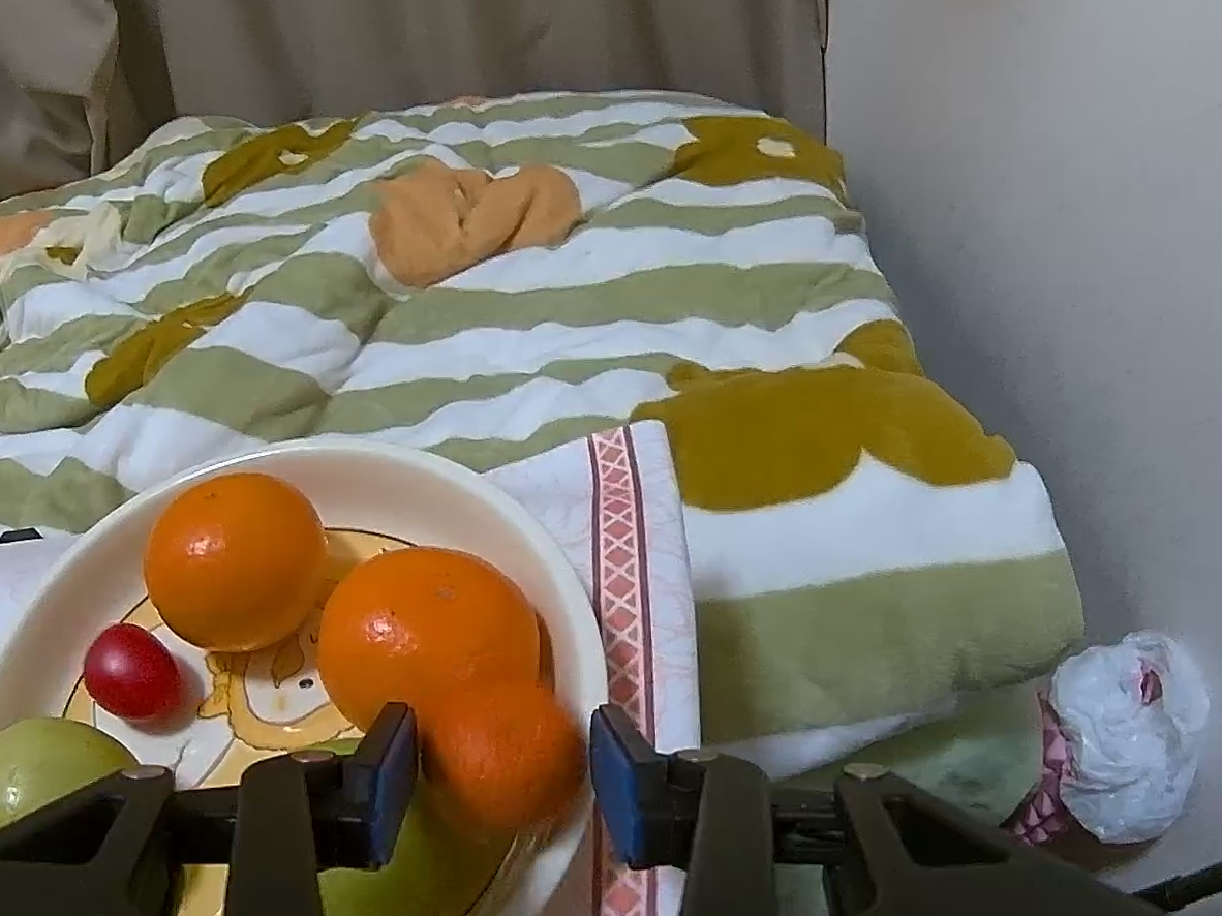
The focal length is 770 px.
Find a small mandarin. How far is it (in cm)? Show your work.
Position in the image: (505, 752)
Opposite edges: (493, 684), (517, 832)
Size in pixels = sqrt((517 - 493)^2 + (832 - 684)^2) = 150 px
Physical size ≈ 3.4 cm
Depth = focal length * physical size / size in pixels = 770 * 3.4 / 150 = 17.5 cm
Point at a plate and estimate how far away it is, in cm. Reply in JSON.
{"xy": [547, 565], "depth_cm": 21.2}
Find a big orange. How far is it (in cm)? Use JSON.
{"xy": [429, 632], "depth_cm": 19.1}
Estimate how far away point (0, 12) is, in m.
0.831
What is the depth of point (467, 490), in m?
0.236
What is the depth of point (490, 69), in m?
1.106
